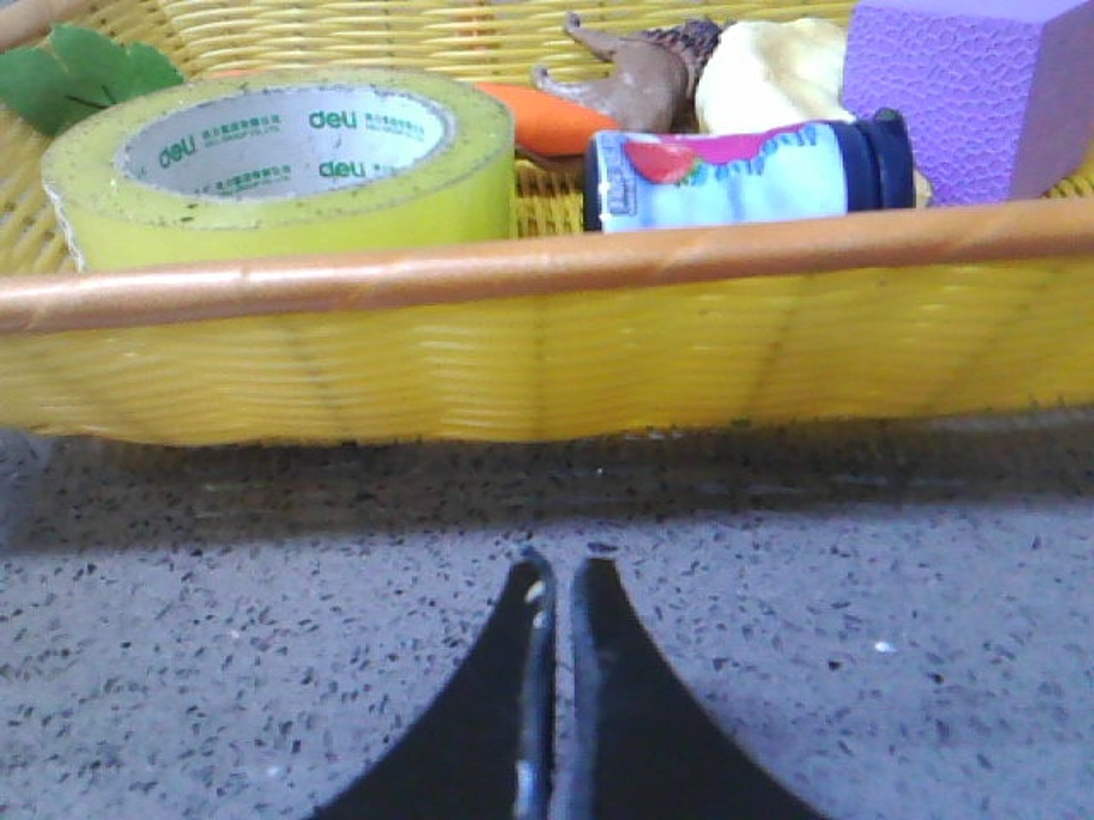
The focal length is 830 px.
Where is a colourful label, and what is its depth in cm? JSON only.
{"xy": [737, 169], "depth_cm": 20.7}
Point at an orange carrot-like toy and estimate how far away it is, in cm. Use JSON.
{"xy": [547, 117], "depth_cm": 28.9}
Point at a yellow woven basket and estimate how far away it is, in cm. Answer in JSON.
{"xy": [515, 366], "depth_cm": 15.6}
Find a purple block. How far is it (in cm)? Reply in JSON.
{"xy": [966, 87], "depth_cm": 24.9}
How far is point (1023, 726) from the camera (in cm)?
14.3
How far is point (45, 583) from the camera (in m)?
0.172
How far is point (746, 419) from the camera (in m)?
0.184
